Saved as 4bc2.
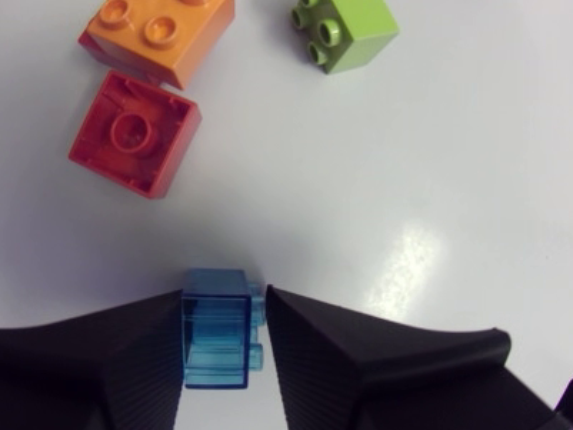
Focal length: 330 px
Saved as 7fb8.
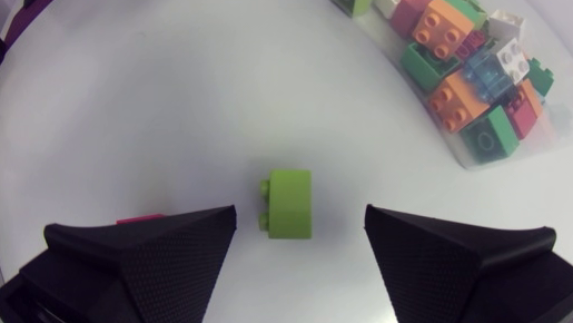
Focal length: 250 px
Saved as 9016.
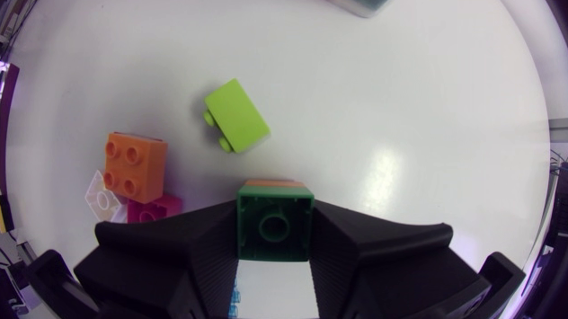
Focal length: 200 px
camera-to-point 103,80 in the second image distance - 0.172 meters
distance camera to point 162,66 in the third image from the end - 0.073 meters
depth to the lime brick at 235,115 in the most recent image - 0.090 meters
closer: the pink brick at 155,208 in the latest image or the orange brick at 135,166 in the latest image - The orange brick
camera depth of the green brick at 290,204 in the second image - 0.112 meters
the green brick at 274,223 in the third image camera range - 0.092 meters
